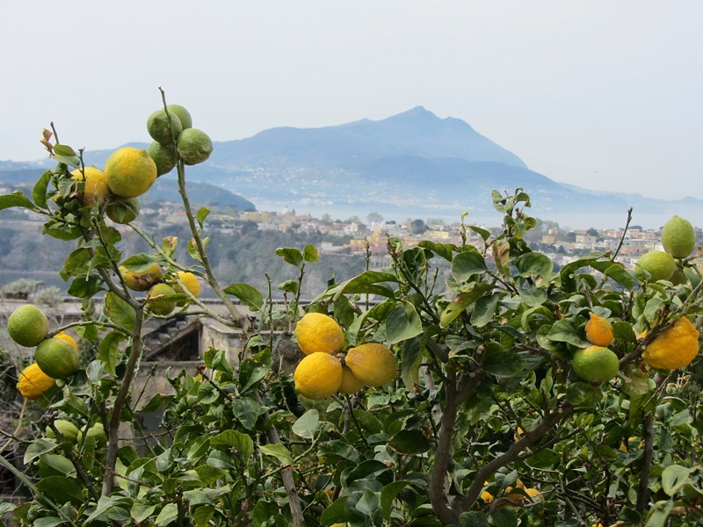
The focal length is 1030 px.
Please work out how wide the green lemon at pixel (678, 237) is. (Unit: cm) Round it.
roughly 6 centimetres
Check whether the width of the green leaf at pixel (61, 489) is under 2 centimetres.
no
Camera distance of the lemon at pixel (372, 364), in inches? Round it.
roughly 63 inches
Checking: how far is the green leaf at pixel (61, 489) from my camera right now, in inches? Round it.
roughly 73 inches
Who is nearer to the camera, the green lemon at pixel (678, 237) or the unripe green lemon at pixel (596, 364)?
the unripe green lemon
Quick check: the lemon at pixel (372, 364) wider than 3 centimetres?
yes
